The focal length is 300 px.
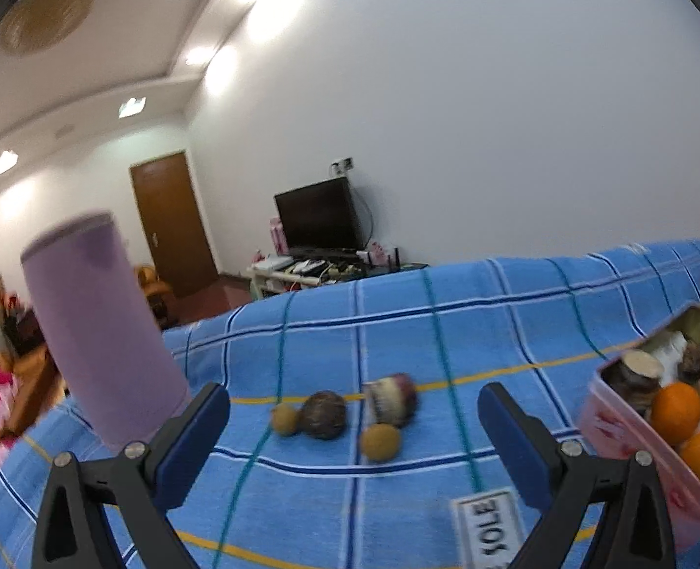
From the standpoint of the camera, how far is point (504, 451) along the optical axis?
3.08 inches

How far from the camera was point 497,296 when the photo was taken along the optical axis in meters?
0.281

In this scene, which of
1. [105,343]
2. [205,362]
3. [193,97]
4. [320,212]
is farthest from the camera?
[193,97]

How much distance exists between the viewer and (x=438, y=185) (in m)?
1.374

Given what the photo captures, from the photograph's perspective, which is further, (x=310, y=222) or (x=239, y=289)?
(x=239, y=289)

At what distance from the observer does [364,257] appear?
5.323 feet

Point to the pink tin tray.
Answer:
(627,445)

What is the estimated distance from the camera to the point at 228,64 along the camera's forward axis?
225.5 centimetres

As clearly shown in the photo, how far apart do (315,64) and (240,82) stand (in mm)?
1108

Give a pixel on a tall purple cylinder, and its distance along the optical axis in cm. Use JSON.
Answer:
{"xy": [102, 327], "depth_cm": 19.8}

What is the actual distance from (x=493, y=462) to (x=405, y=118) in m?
1.546

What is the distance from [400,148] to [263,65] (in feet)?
5.025

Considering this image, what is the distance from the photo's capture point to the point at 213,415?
0.290ft

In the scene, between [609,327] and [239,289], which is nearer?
[609,327]

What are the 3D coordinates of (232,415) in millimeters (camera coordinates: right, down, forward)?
(-112, 123, 249)

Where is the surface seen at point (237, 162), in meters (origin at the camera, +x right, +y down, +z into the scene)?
(-1.147, -1.251, 2.729)

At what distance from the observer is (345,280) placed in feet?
5.144

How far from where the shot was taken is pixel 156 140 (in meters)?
3.291

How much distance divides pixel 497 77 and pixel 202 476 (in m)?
1.477
